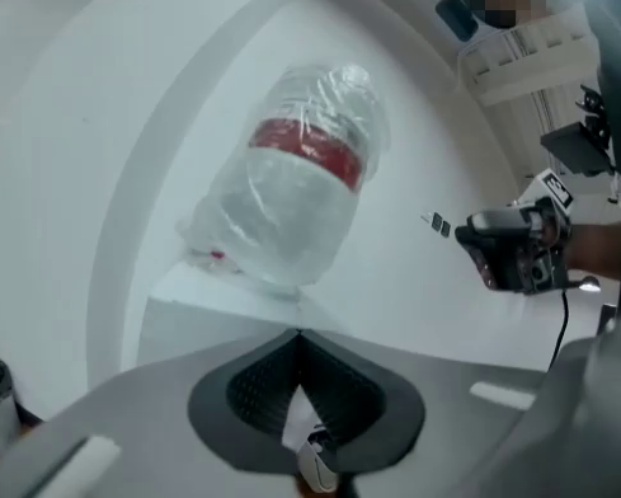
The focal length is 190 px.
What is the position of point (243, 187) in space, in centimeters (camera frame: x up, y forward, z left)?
(8.5, 24.8, 9.3)

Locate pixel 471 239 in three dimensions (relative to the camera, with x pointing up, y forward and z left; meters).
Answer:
(0.009, 0.193, -0.193)

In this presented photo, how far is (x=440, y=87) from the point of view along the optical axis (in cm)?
109.5

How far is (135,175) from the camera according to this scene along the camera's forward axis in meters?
0.298

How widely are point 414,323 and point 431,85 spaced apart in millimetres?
1707

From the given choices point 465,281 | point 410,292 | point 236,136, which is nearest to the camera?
point 236,136

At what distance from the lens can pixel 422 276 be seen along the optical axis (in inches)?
41.95

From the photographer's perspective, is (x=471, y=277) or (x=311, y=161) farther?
(x=471, y=277)

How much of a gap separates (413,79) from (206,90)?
134.7cm

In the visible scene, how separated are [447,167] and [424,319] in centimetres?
106.4

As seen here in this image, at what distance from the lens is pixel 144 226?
436 millimetres

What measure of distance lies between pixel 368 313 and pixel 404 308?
0.892 ft

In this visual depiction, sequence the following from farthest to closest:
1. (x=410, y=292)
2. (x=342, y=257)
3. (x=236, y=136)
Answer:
(x=410, y=292)
(x=342, y=257)
(x=236, y=136)

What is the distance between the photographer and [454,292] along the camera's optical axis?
1.263 metres

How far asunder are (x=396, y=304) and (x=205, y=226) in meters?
1.002

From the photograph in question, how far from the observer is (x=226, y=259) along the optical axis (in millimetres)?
265

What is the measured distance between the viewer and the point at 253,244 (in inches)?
9.84

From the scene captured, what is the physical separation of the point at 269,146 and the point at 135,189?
0.339 metres

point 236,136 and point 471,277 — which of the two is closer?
point 236,136

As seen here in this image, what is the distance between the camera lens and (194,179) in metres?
0.505

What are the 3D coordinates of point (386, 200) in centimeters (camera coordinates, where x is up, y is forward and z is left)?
(24.0, 90.5, -38.1)

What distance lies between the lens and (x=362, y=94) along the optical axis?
271 millimetres

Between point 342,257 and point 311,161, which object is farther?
point 342,257
